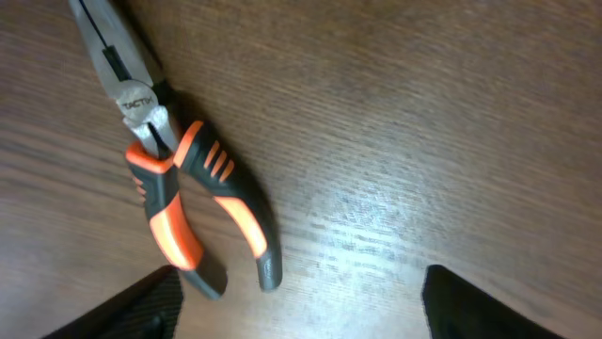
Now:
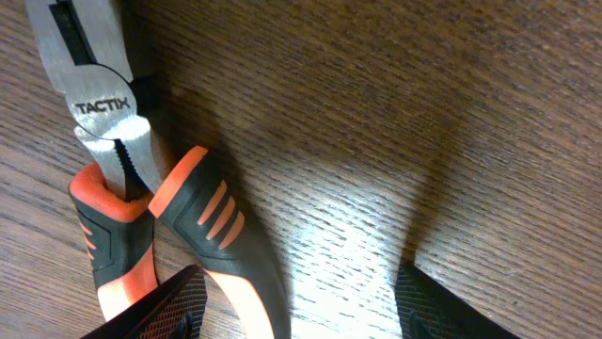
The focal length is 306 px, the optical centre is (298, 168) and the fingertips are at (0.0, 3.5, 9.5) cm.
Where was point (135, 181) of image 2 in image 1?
[163, 147]
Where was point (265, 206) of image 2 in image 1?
[249, 156]
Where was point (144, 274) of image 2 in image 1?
[177, 211]
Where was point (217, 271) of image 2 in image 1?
[220, 195]
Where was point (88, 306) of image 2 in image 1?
[144, 245]
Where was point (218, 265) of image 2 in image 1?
[221, 192]
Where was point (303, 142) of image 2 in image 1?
[262, 109]
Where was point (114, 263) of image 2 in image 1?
[157, 201]
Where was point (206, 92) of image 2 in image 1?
[197, 86]
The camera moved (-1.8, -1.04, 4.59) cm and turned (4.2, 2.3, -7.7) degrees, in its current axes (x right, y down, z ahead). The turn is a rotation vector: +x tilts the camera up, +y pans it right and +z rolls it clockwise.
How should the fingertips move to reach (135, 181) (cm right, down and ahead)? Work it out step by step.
Match in image 1: (163, 147)
Lens distortion: small
With the camera's turn undone = (163, 147) rotated by (-4.2, -2.3, 7.7) degrees = (151, 150)
Parallax in y = 150 - 181 = -31 px
Pixels from centre = 150 - 168 = -18 px
Depth = (focal length · move down - pixels from centre · move ahead) / parallax = (306 · (-1.04) - (-18) · 4.59) / (-31) = (-318.24 - (-82.62)) / (-31) = -235.62 / (-31) = 7.6 cm
Right of the camera = (x - centre x) · depth / focal length = (135 - 298) · 7.6 / 306 = -4.0 cm
Down from the camera = (y - centre y) · depth / focal length = (181 - 168) · 7.6 / 306 = 0.3 cm
From the fingertips = (right, down, depth) - fingertips = (-4.0, 0.3, 7.6) - (0.0, 3.5, 9.5) = (-4.0, -3.2, -1.9) cm
Would the fingertips close on that exact spot? no
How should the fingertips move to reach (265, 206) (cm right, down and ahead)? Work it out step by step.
Match in image 1: (249, 156)
Lens distortion: small
With the camera's turn undone = (249, 156) rotated by (-4.2, -2.3, 7.7) degrees = (237, 171)
Parallax in y = 171 - 206 = -35 px
Pixels from centre = 171 - 168 = 3 px
Depth = (focal length · move down - pixels from centre · move ahead) / parallax = (306 · (-1.04) - 3 · 4.59) / (-35) = (-318.24 - 13.77) / (-35) = -332.01 / (-35) = 9.5 cm
Right of the camera = (x - centre x) · depth / focal length = (265 - 298) · 9.5 / 306 = -1.0 cm
Down from the camera = (y - centre y) · depth / focal length = (206 - 168) · 9.5 / 306 = 1.2 cm
From the fingertips = (right, down, depth) - fingertips = (-1.0, 1.2, 9.5) - (0.0, 3.5, 9.5) = (-1.0, -2.3, 0.0) cm
Would the fingertips close on that exact spot? no
